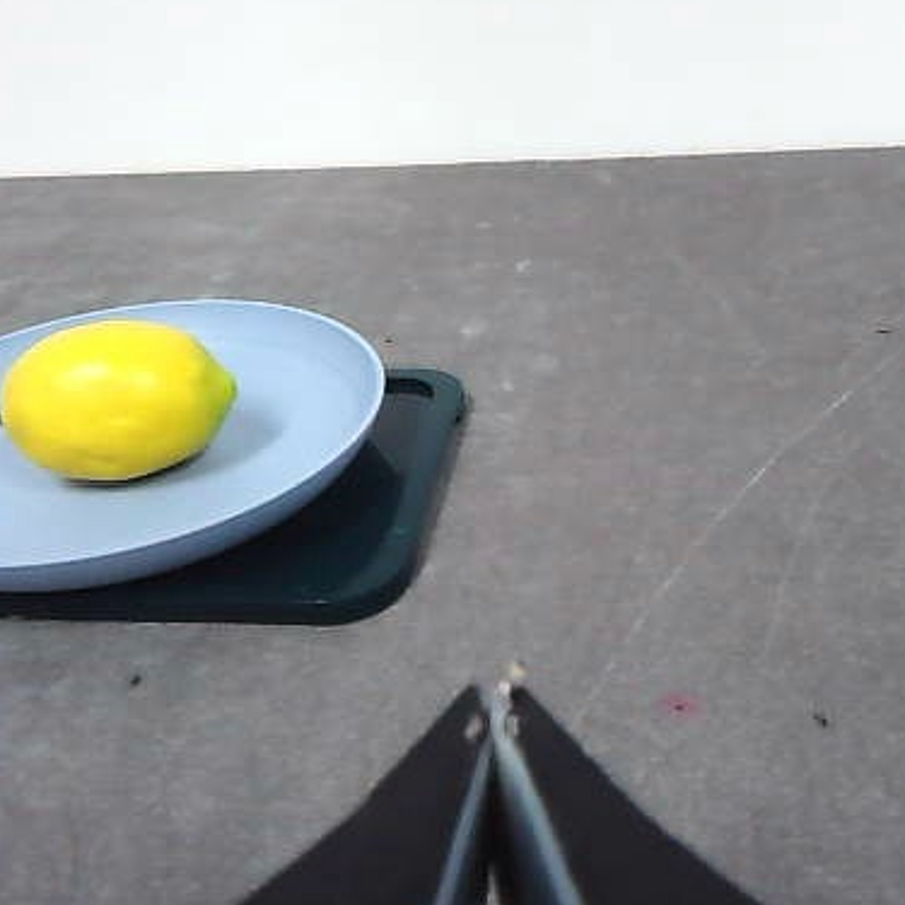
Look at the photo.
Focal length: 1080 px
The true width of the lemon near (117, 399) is 78mm.
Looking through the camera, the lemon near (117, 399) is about 372mm away.
